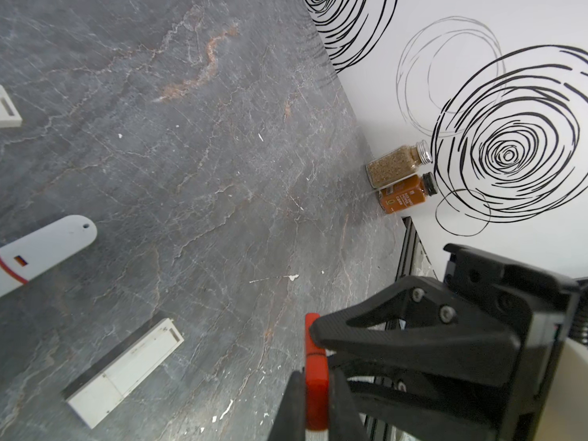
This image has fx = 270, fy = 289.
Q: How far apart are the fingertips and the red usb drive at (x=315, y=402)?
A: approximately 0.010 m
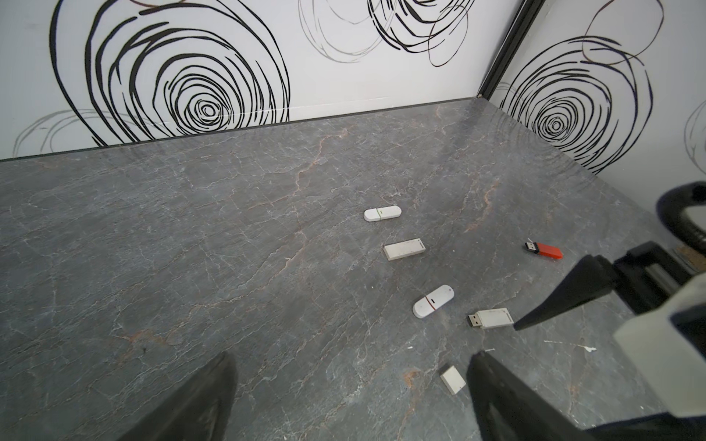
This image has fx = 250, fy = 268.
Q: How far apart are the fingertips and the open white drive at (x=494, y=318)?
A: approximately 0.265 m
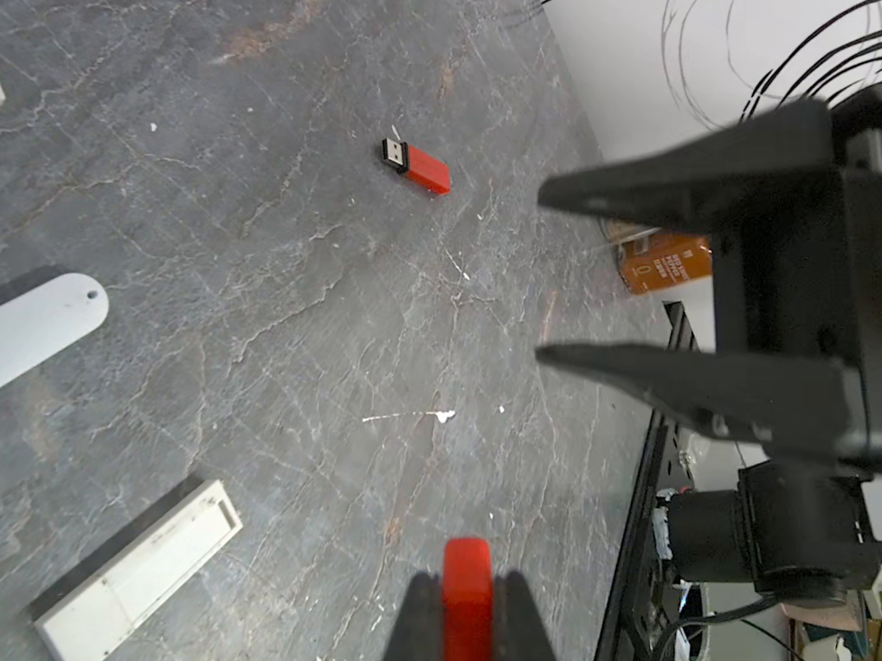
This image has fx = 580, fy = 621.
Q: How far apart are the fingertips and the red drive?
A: approximately 0.256 m
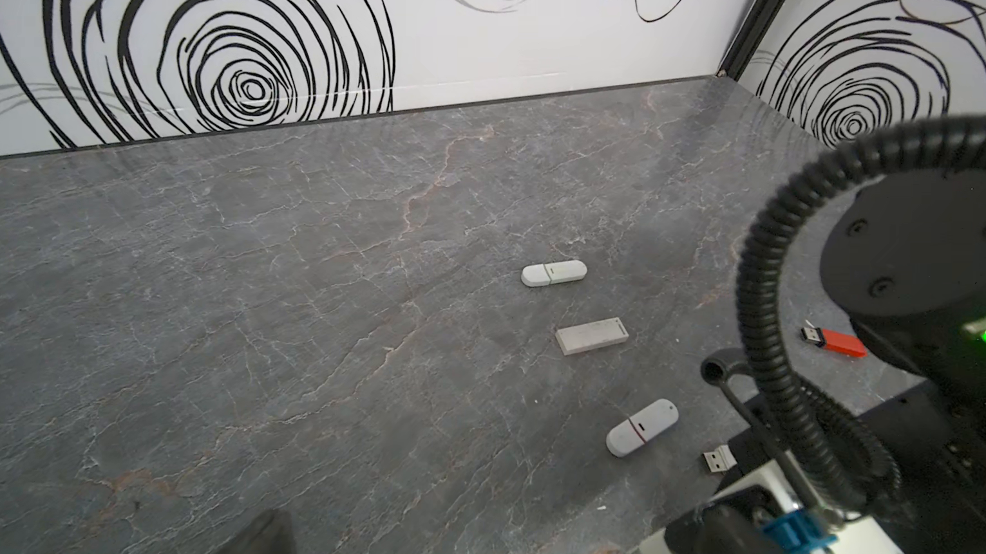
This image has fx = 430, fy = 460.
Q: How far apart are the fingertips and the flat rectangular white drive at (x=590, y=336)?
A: approximately 0.247 m
